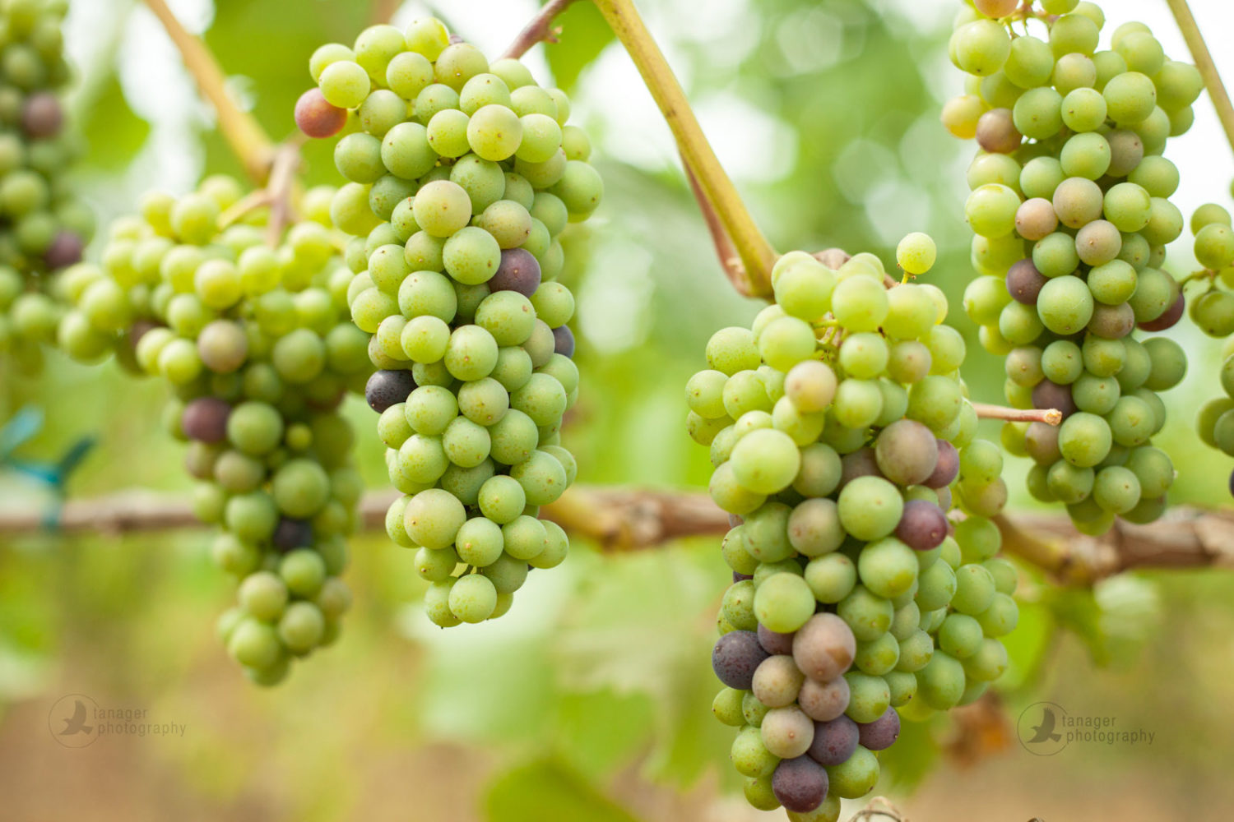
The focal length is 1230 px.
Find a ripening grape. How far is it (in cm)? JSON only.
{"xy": [466, 300], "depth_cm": 30.1}
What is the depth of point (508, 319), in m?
0.294
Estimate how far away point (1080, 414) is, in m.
0.323
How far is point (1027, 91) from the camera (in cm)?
32.7
